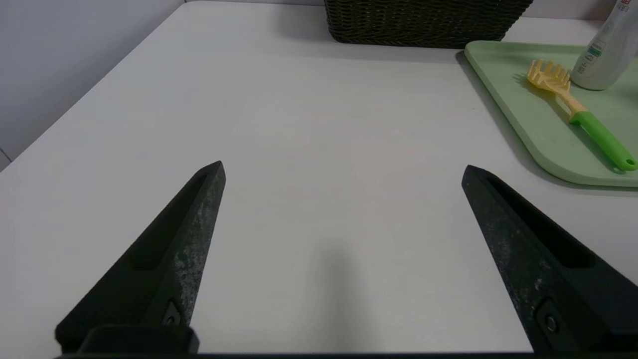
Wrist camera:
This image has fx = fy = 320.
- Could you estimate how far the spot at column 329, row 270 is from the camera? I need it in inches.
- ~7.5 inches
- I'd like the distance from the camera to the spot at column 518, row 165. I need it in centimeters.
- ~26.6 centimeters
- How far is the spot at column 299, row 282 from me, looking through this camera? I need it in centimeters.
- ~18.6 centimeters
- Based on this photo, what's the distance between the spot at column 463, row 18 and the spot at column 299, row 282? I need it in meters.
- ~0.391 meters
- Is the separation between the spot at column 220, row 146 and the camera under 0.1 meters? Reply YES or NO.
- NO
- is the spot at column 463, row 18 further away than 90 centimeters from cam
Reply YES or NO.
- NO
